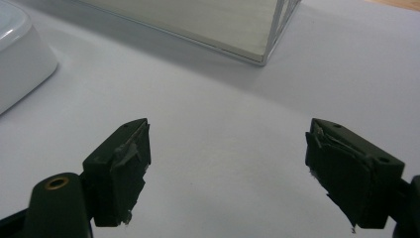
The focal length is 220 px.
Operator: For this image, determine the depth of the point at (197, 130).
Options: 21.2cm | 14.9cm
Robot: 21.2cm
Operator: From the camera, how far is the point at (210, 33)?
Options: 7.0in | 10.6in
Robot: 10.6in
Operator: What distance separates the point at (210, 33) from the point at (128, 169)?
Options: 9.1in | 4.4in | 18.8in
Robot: 9.1in
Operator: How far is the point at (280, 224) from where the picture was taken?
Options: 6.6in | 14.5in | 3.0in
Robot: 6.6in
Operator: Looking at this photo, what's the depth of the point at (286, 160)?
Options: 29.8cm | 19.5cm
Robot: 19.5cm
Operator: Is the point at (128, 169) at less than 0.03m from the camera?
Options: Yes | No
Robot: No
